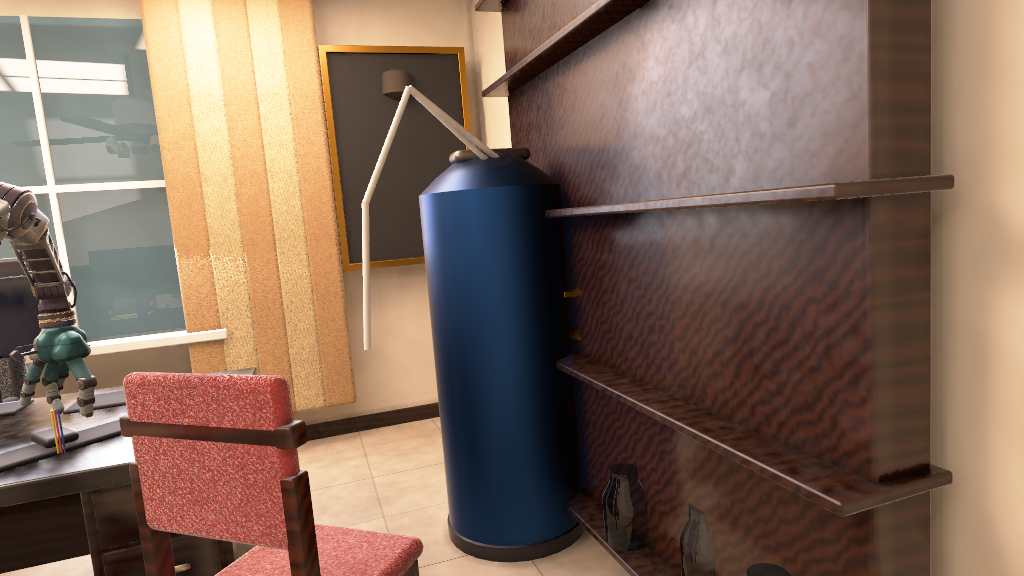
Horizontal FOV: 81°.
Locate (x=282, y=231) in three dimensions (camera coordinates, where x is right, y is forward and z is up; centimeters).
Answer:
(-138.9, 366.8, 34.2)

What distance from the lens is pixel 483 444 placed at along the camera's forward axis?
238.9 centimetres

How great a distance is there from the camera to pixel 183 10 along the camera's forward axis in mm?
3401

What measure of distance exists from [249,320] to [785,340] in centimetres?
315.8

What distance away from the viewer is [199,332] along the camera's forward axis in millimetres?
3552

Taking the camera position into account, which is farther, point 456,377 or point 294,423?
point 456,377

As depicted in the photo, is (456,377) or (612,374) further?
(456,377)

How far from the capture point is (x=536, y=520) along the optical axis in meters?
2.42

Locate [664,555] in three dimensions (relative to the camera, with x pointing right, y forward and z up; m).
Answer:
(0.509, 2.022, -0.893)

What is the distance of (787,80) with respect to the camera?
1.30 meters

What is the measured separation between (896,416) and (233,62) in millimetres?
3655

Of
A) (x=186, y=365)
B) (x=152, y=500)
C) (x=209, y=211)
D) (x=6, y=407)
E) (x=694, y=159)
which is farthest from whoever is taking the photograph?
(x=186, y=365)

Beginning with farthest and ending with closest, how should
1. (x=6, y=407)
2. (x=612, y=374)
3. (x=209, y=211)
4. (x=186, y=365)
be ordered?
1. (x=186, y=365)
2. (x=209, y=211)
3. (x=6, y=407)
4. (x=612, y=374)

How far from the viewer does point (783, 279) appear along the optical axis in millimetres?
1379

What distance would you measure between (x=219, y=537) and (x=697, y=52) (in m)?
1.64

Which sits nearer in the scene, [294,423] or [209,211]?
[294,423]

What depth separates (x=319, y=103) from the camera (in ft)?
12.06

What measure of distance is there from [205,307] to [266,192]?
765 mm

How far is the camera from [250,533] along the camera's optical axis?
1297 mm

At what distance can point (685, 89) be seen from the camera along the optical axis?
5.373 ft

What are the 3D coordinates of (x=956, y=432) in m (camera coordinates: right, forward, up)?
(0.951, 1.296, -0.309)

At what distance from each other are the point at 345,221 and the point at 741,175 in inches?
113.02

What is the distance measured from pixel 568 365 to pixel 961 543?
1299 millimetres
